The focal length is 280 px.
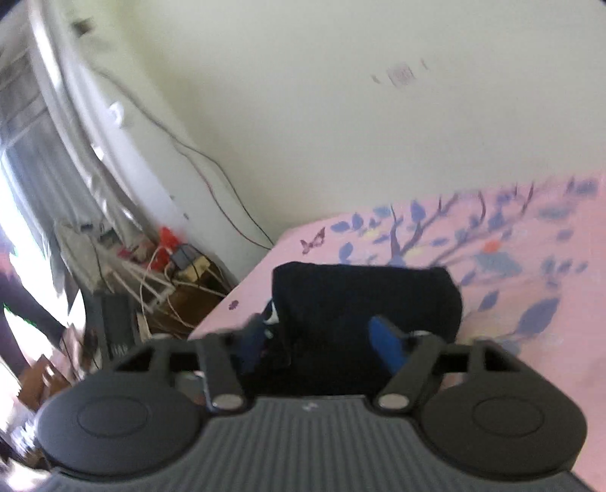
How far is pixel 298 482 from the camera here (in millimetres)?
35

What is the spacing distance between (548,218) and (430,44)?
26.5 cm

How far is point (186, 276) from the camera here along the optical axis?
70.9cm

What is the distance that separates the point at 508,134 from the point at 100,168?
1.177m

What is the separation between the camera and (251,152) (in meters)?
0.594

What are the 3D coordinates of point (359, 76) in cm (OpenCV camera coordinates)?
(6.9, -26.3, 35.7)

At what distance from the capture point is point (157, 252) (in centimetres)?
75.9

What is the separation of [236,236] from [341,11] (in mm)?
590

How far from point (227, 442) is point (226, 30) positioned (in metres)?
0.596

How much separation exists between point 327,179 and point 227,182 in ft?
1.009

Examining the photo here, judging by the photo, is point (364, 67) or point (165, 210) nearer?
point (364, 67)

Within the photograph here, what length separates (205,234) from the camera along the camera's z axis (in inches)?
27.47

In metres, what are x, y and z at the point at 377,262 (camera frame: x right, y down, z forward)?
(0.090, 0.014, 0.389)

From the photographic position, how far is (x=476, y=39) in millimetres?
226

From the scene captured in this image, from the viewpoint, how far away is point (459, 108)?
0.310 metres

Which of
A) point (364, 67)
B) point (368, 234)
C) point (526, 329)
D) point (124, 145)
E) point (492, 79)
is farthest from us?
point (124, 145)

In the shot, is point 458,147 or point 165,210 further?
point 165,210

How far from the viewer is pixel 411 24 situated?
26.0cm

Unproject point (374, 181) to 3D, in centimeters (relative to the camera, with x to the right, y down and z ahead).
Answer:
(10.8, -12.6, 48.2)

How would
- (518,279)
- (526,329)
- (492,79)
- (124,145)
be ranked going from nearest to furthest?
(526,329)
(518,279)
(492,79)
(124,145)

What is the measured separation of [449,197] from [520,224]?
14.7cm

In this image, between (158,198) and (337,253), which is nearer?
(337,253)

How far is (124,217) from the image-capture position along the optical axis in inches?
34.43
